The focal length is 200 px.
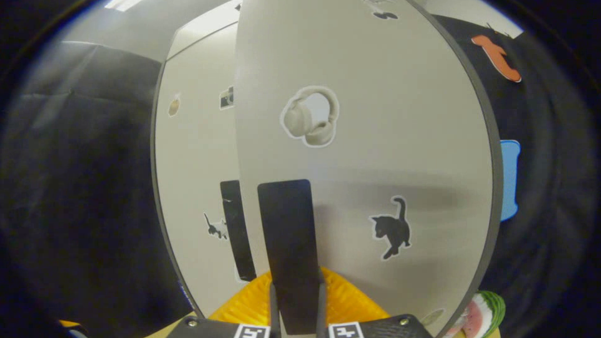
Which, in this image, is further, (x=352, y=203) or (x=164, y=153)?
(x=164, y=153)

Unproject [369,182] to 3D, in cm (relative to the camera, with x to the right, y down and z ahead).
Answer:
(5.4, 1.1, 14.9)

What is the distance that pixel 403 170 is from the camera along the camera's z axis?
142mm

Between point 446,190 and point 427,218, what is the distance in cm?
3.1

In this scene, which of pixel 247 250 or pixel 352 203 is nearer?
pixel 352 203

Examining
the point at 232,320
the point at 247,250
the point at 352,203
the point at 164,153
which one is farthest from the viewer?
the point at 164,153

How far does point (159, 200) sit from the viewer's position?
10.43 inches

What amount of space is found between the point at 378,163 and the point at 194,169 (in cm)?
22.0

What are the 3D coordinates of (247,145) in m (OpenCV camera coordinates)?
(-0.050, -0.025, 0.183)

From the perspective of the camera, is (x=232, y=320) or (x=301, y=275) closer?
(x=232, y=320)

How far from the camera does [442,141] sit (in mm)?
132

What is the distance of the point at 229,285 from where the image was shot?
0.726 ft

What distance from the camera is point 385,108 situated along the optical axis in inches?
5.79

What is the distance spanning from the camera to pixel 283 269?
4.36 inches

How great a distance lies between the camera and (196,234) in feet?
0.775

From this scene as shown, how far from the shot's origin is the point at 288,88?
6.81 inches

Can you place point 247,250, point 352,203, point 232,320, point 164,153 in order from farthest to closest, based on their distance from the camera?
point 164,153
point 247,250
point 352,203
point 232,320

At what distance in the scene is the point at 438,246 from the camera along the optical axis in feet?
0.420

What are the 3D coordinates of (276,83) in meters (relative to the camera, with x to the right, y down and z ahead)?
(-0.023, -0.095, 0.177)

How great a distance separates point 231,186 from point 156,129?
213 millimetres

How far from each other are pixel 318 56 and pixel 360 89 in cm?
5.9

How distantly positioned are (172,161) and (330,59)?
0.257 m

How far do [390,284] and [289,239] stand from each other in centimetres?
11.4
